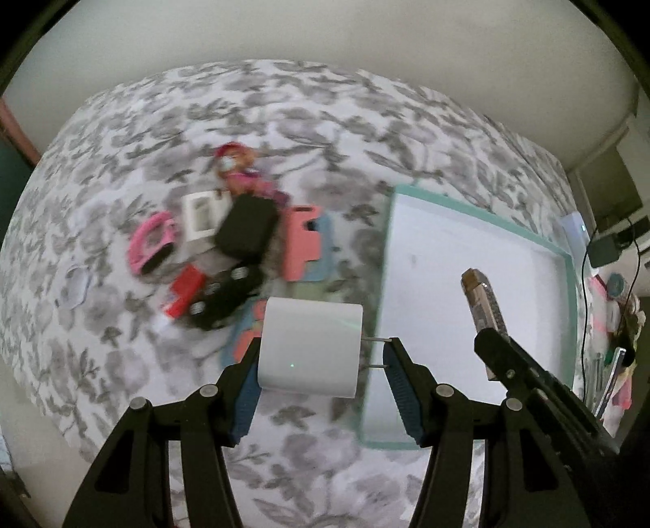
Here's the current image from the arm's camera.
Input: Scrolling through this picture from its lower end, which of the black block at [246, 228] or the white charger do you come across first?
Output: the white charger
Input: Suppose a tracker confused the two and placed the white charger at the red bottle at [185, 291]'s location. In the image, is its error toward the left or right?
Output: left
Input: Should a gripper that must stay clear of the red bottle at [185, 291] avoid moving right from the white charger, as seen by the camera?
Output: no
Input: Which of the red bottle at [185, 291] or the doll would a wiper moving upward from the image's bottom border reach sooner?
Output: the red bottle
